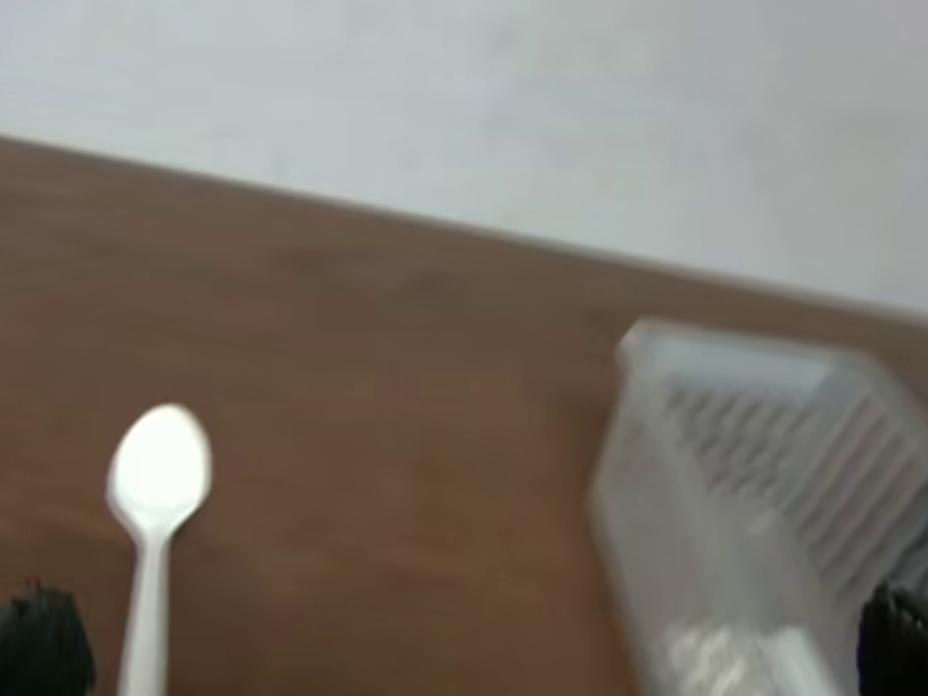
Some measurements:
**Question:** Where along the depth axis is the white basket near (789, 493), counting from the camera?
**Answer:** approximately 0.409 meters

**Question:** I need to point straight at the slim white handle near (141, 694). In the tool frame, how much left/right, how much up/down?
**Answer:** left 0.105 meters, then down 0.152 meters

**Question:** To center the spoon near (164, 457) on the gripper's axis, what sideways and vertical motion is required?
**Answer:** left 0.128 meters, then down 0.130 meters

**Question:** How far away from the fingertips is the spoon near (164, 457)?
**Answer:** approximately 0.292 meters

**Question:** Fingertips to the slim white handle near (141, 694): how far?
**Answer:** approximately 0.222 meters

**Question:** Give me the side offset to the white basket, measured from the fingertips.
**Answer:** right 0.162 meters

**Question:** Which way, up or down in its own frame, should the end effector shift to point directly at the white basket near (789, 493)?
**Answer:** down

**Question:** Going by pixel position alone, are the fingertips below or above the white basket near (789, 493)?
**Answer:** below

